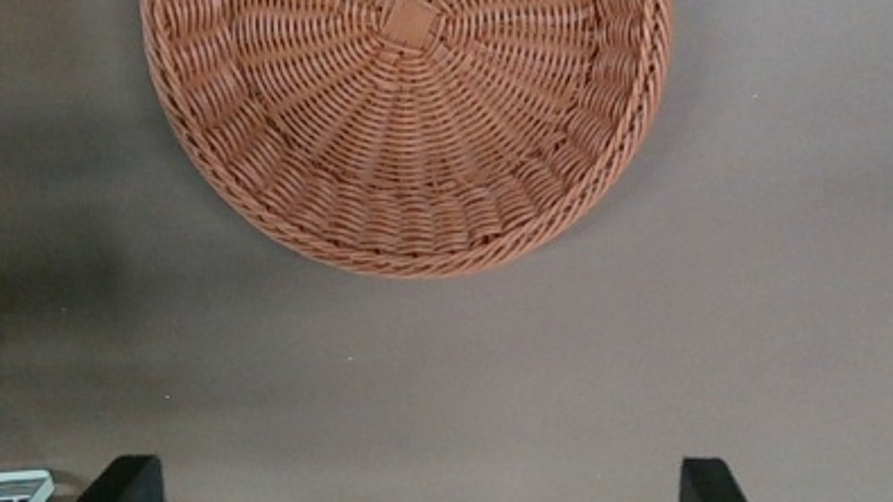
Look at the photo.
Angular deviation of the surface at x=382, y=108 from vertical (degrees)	90 deg
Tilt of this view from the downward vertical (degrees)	22 deg
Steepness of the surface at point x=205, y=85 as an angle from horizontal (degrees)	51 deg
